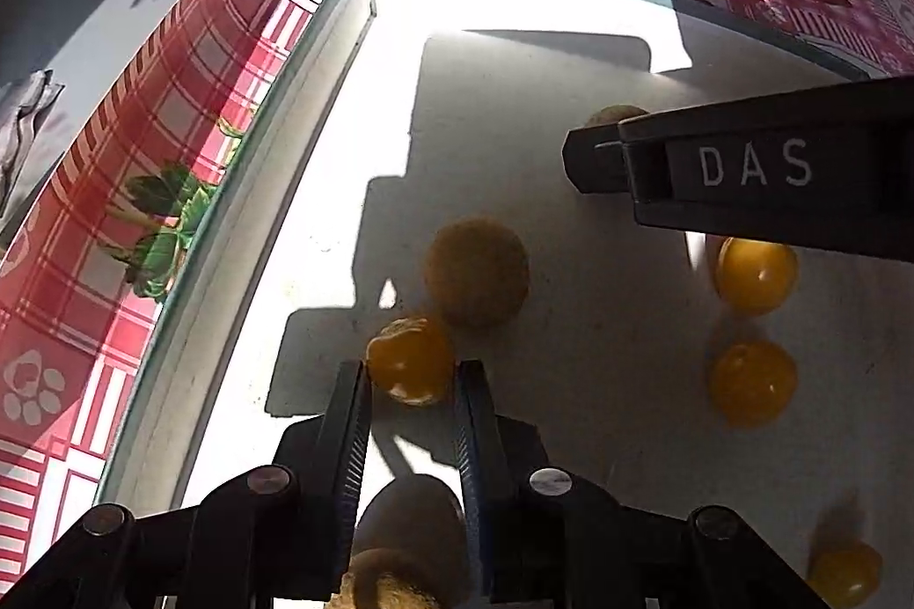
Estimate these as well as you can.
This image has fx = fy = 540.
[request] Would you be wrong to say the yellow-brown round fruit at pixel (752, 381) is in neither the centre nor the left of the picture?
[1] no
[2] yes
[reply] [1]
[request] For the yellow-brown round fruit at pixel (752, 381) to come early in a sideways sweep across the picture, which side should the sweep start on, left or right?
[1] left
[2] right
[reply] [2]
